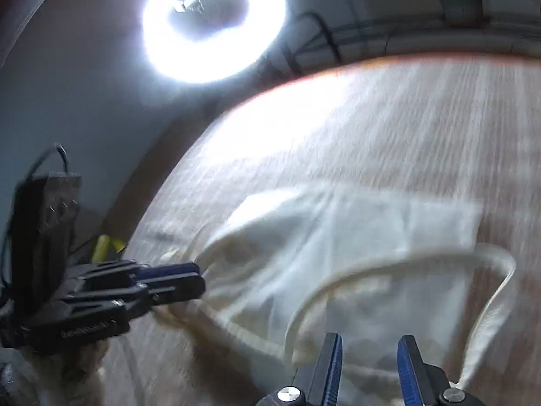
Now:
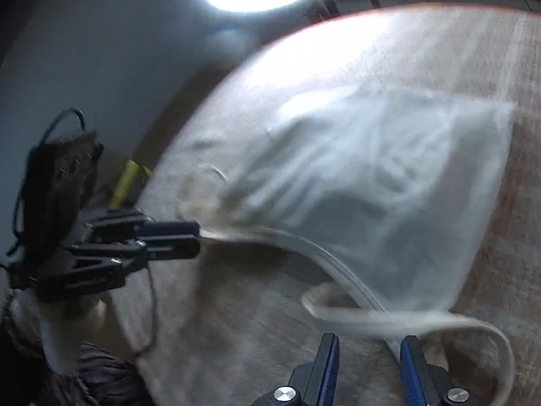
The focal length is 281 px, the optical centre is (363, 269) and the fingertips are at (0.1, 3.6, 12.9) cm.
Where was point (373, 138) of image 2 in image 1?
[326, 260]
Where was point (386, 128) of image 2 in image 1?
[339, 247]
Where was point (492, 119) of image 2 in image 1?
[453, 231]
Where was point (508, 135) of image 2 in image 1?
[471, 248]
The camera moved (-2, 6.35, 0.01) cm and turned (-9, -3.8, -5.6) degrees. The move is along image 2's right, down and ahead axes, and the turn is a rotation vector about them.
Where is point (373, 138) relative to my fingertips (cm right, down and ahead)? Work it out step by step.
In image 1: (326, 260)
Lens distortion: too large to triangulate
Estimated depth ≈ 17.2 cm
Right of the camera ≈ 0.7 cm
Down from the camera ≈ -8.7 cm
Offset = (right, down, depth) - fingertips = (0.7, -8.7, 17.2) - (0.1, 3.6, 12.9) = (0.6, -12.3, 4.3) cm
Between the fingers? no
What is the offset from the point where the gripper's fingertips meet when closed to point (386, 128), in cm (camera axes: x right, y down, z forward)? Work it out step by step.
In image 1: (339, 247)
Lens distortion: too large to triangulate
Estimated depth ≈ 17.3 cm
Right of the camera ≈ 1.5 cm
Down from the camera ≈ -9.5 cm
Offset = (right, down, depth) - fingertips = (1.5, -9.5, 17.3) - (0.1, 3.6, 12.9) = (1.4, -13.1, 4.4) cm
Between the fingers? no
